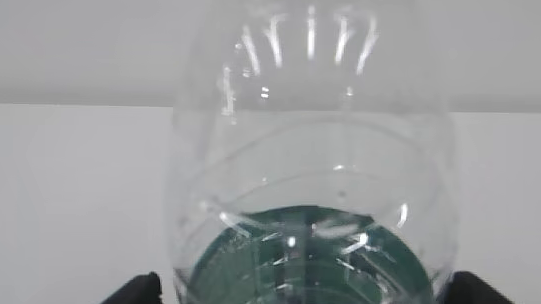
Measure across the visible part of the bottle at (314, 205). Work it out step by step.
Real span ≈ 15.6 cm
Endpoints: (167, 205), (453, 205)
Apparent span = 453 - 167 = 286 px
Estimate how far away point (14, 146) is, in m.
0.320
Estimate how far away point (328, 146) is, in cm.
31.6
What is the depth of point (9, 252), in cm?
24.1
